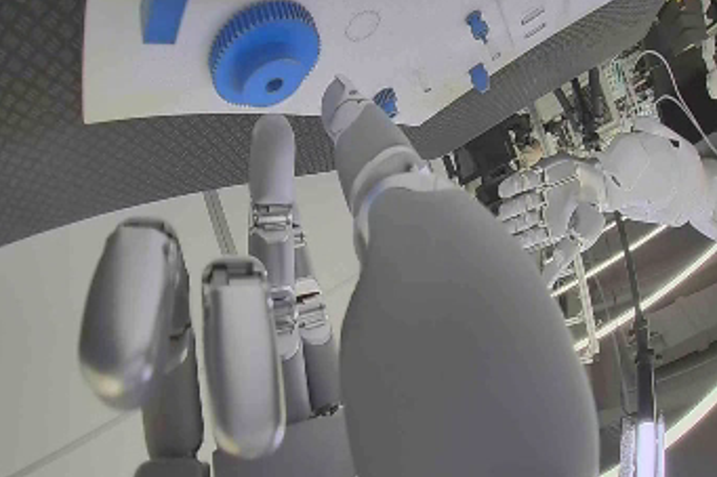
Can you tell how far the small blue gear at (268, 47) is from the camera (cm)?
11.9
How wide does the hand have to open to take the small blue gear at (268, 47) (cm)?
5.8
